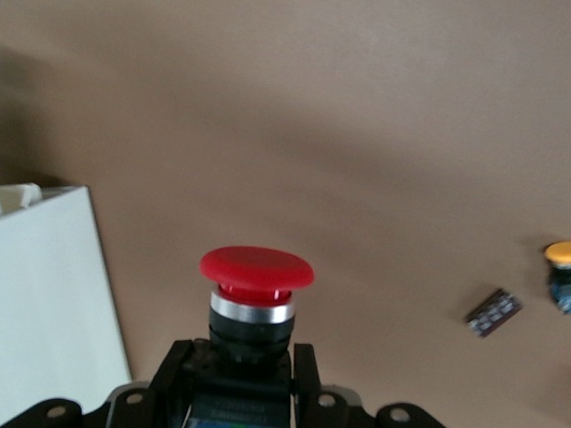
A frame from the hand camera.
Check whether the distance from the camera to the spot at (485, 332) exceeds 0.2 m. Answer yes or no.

yes

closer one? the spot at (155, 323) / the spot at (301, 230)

the spot at (301, 230)

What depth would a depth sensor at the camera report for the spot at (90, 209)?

0.585 m

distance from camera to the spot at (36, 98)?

0.550 m

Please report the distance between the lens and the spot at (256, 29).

0.478 m

